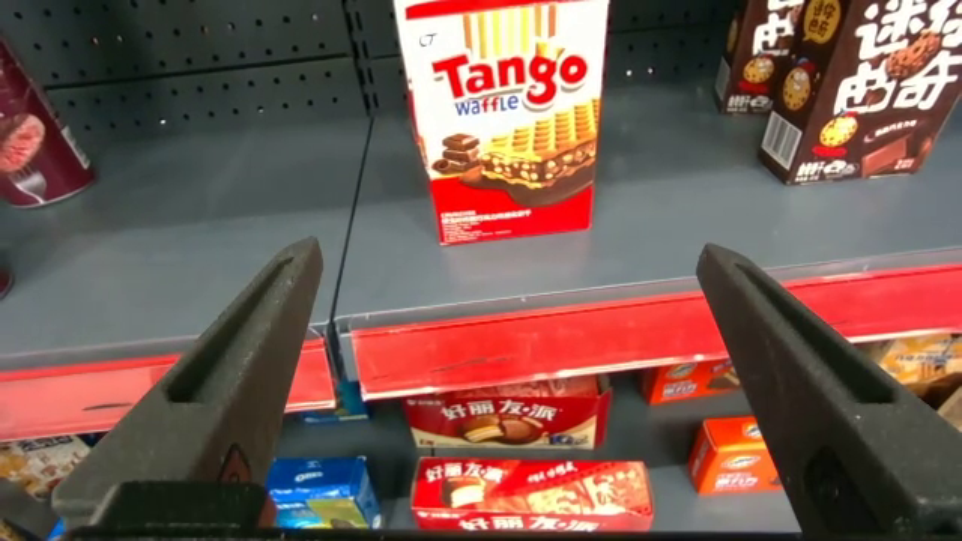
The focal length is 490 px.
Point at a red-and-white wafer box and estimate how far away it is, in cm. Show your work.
Pixel: (504, 113)
Endpoints: (414, 122), (598, 122)
Apparent size = 598 - 414 = 184 px
Real size: about 10.6 cm
Distance = focal length * real size / apparent size = 490 * 10.6 / 184 = 28.2 cm
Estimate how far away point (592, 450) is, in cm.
62.6
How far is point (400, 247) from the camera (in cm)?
31.7
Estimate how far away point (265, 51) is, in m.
0.448
